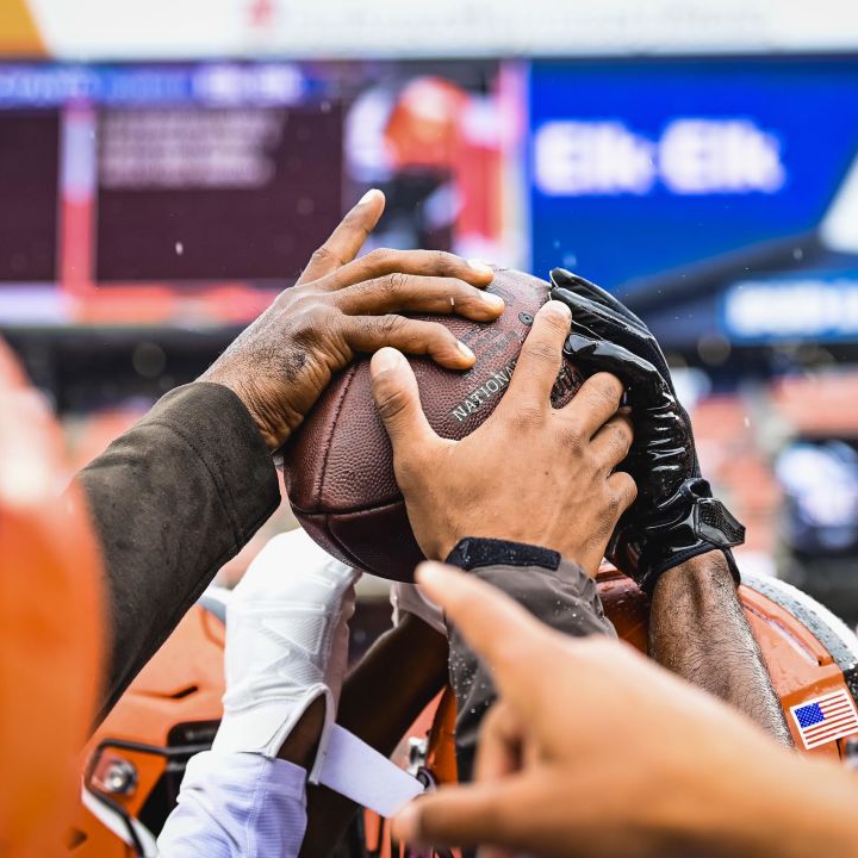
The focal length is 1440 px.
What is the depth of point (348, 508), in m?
0.849
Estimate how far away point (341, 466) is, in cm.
85.2
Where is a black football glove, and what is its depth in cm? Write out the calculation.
Position in the image: (656, 443)
Edges: (564, 269), (689, 555)
Size in the image = sqrt((689 - 564)**2 + (555 - 269)**2) = 312 px
True size ~ 19.4 cm
Distance from the camera = focal length * true size / size in the image = 1440 * 19.4 / 312 = 89.5 cm
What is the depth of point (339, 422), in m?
0.861
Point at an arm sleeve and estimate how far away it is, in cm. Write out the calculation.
Position in the image: (172, 514)
Edges: (98, 715), (221, 385)
Size in the image = sqrt((221 - 98)**2 + (715 - 385)**2) = 352 px
True size ~ 21.3 cm
Distance from the camera = focal length * true size / size in the image = 1440 * 21.3 / 352 = 87.1 cm
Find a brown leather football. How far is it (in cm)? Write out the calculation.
Position in the image: (362, 446)
Edges: (310, 535), (545, 281)
Size in the image = sqrt((545 - 310)**2 + (535 - 281)**2) = 346 px
True size ~ 20.5 cm
Distance from the camera = focal length * true size / size in the image = 1440 * 20.5 / 346 = 85.3 cm
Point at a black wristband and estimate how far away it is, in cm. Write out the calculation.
Position in the image: (501, 554)
Edges: (447, 554), (560, 558)
Size in the image = sqrt((560 - 447)**2 + (558 - 554)**2) = 113 px
True size ~ 6.1 cm
Distance from the camera = focal length * true size / size in the image = 1440 * 6.1 / 113 = 77.7 cm
